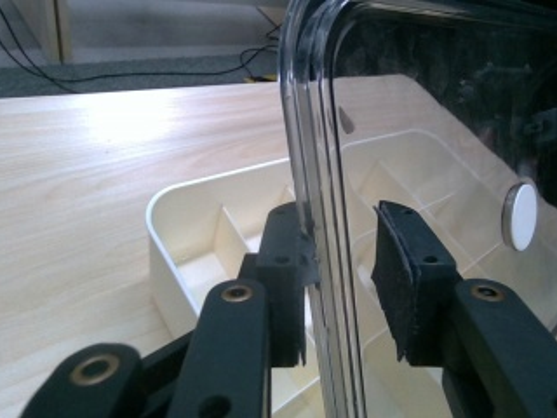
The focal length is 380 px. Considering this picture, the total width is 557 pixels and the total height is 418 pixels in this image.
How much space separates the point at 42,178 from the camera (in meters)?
0.293

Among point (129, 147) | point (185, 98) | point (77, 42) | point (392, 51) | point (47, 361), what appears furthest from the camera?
point (77, 42)

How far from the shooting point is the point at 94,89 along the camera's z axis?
1313 mm

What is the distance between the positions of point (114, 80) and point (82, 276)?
130.8 cm

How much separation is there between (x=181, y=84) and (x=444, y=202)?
1.471m

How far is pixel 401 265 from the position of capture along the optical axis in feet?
0.254

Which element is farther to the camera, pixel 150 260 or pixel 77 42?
pixel 77 42

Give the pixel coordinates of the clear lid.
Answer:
(458,131)

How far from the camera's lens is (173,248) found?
0.266 metres

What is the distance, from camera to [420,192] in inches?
6.91

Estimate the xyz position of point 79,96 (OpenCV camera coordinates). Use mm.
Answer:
(-182, -103, 358)

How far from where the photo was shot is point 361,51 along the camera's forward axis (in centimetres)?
12.5

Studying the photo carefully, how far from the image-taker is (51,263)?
254mm

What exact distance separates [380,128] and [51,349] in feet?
0.712

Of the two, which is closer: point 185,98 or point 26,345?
point 26,345

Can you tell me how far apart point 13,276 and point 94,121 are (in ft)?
0.518

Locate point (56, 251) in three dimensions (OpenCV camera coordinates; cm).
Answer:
(-14.7, 2.8, 26.0)

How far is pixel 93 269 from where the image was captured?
0.854 feet
